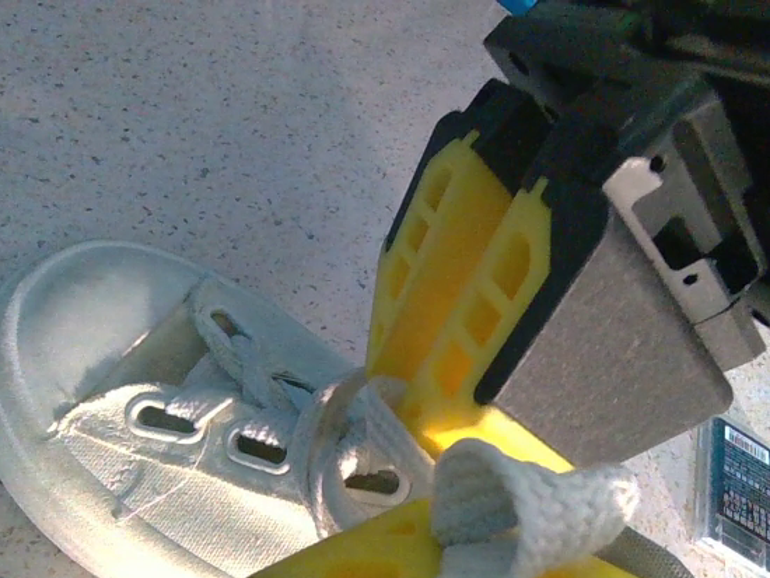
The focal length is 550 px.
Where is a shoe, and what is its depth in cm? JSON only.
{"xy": [185, 441], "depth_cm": 15.6}
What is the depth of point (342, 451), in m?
0.139
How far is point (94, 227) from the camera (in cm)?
23.4
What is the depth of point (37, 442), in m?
0.149
